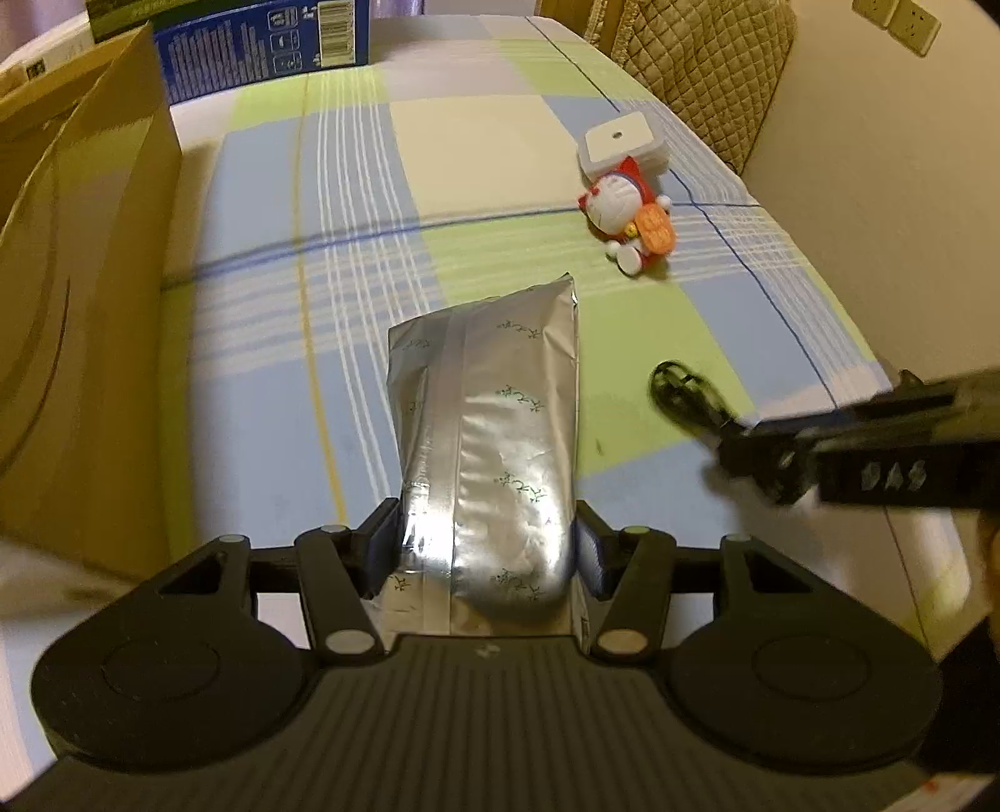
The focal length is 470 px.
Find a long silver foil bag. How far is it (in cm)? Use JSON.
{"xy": [480, 376], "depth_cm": 15.5}
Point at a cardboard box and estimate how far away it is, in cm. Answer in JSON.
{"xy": [99, 246], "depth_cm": 13.9}
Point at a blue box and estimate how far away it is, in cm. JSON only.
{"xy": [237, 46], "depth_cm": 29.8}
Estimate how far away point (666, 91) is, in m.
0.609
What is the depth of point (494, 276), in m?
0.259
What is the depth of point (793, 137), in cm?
65.5
